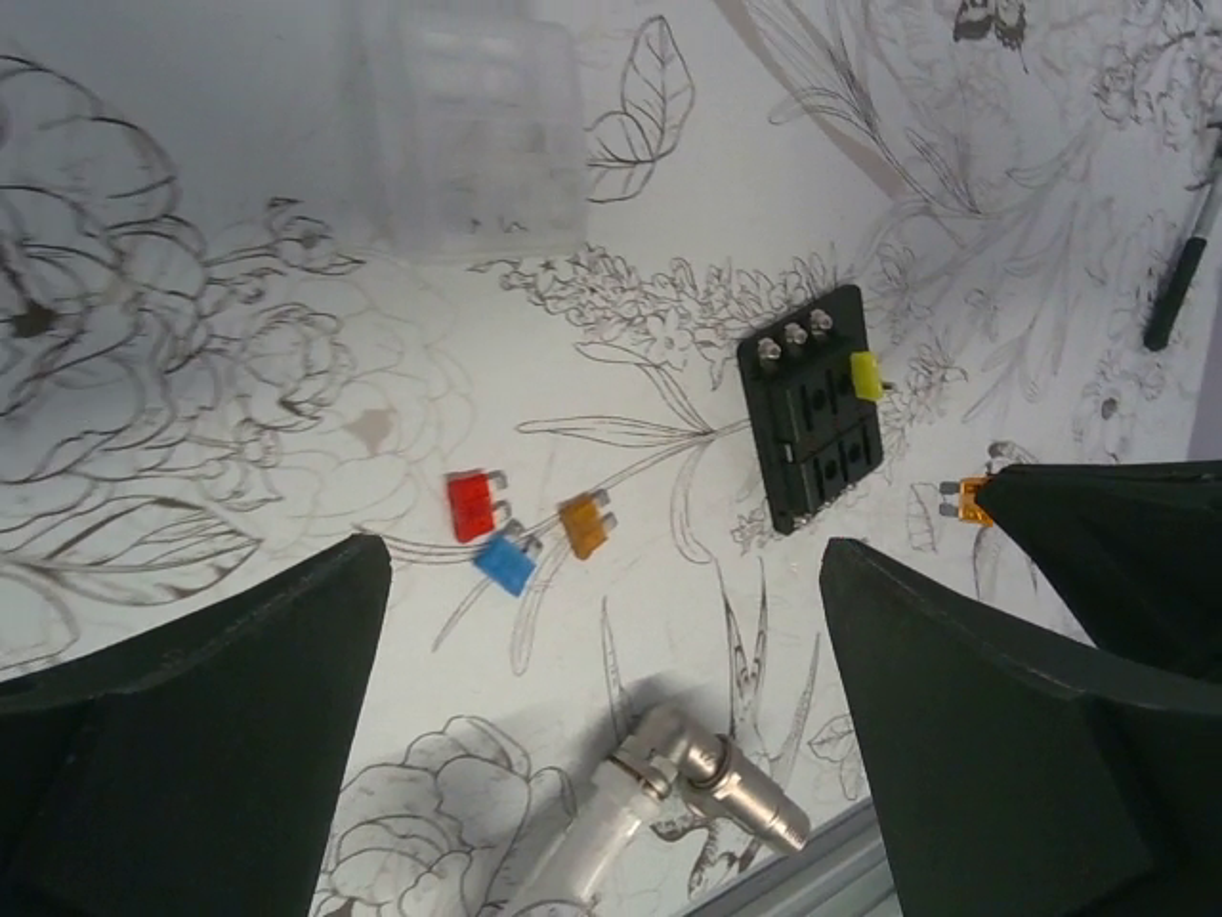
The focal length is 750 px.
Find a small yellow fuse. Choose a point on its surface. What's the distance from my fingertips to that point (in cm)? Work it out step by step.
Where the fingertips would meet: pixel (580, 551), depth ≈ 15.0 cm
Small yellow fuse: pixel (583, 516), depth ≈ 25.0 cm
Ahead = object depth - fingertip depth = 25.0 - 15.0 = 10.0 cm
Right of the fingertips ≈ -0.3 cm
Down from the fingertips ≈ 0.1 cm
Distance = √(ahead² + right² + down²) = √(10.0² + (-0.3)² + 0.1²) = 10.0 cm
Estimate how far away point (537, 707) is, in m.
0.258
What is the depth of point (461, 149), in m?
0.205
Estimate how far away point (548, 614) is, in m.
0.253
